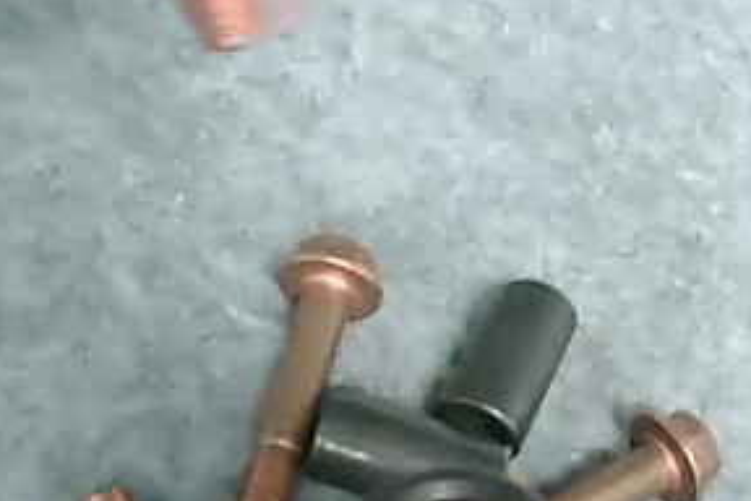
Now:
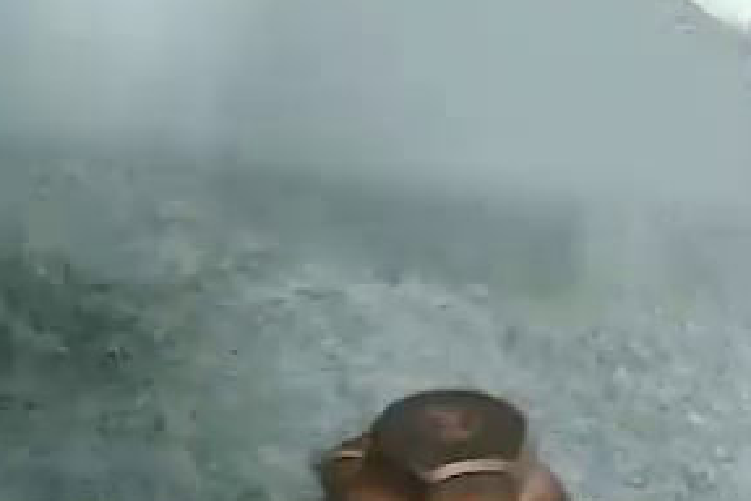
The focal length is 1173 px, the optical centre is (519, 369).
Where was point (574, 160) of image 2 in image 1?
out of view
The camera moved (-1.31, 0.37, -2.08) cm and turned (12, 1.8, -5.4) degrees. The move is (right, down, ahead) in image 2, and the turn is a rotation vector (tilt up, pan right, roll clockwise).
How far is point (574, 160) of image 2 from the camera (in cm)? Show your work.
Match in image 1: out of view, so can't triangulate
Estimated depth ≈ 37.7 cm
